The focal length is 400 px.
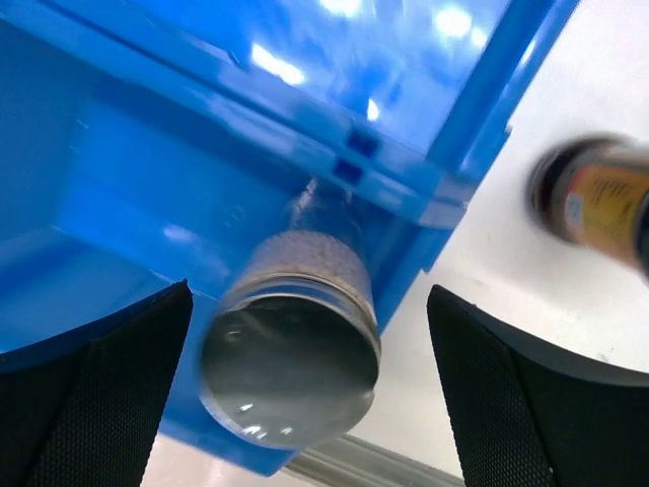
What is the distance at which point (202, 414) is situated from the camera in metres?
0.19

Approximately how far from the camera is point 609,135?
24.0cm

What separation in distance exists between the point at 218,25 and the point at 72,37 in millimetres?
113

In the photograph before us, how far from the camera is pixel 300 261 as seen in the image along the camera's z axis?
134 millimetres

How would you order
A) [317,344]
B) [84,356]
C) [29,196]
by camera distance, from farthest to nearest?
[29,196] > [317,344] > [84,356]

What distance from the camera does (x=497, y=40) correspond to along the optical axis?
0.21 m

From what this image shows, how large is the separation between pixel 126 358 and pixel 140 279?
177 millimetres

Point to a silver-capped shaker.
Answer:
(291,365)

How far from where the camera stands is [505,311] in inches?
10.93

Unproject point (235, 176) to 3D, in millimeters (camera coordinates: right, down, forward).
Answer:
(-57, -47, 254)

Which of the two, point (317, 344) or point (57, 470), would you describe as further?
point (317, 344)

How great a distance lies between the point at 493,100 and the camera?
19.0 centimetres

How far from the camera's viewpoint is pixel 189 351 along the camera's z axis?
225 mm

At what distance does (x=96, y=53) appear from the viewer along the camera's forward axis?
0.13m

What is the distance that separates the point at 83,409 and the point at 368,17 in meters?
0.23

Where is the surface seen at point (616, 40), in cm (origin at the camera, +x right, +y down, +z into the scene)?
(16.6, -12.0, 22.5)

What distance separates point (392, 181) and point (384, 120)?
111mm

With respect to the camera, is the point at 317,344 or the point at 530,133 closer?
the point at 317,344
